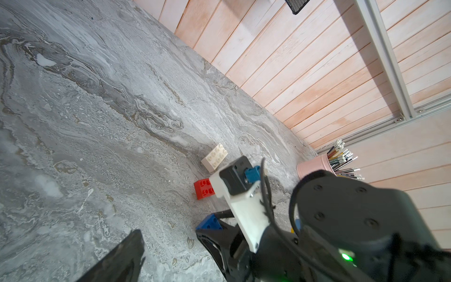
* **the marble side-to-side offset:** 7.0 in to the left
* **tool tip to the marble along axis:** 8.2 in
